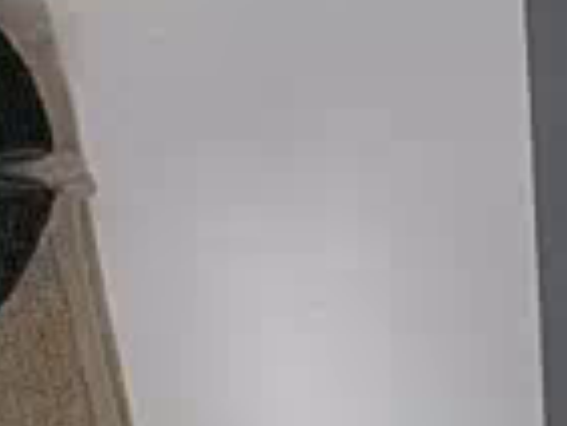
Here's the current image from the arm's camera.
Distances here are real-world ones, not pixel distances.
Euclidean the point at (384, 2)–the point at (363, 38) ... 16 millimetres
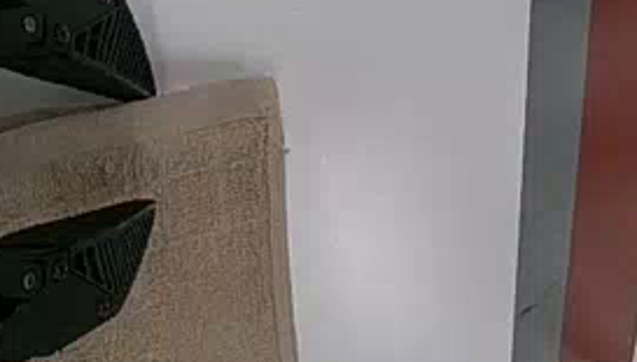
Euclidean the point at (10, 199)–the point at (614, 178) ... 2534 millimetres
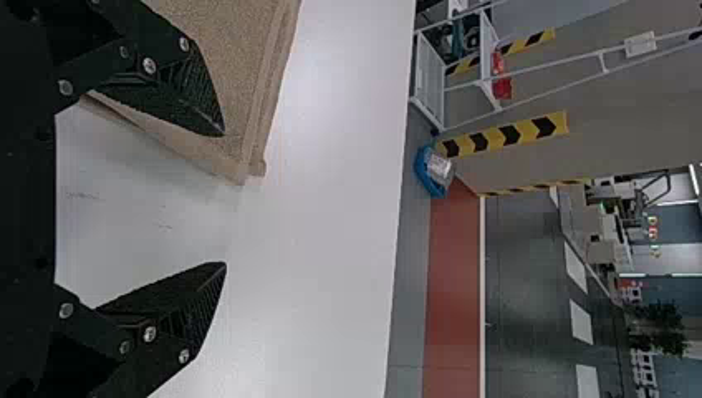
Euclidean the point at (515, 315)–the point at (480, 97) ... 2183 millimetres
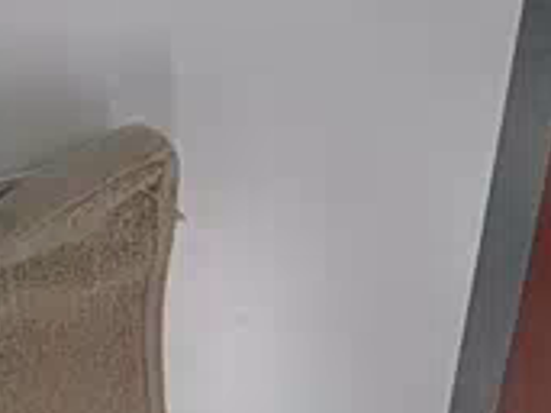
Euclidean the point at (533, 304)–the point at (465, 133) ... 2068 millimetres
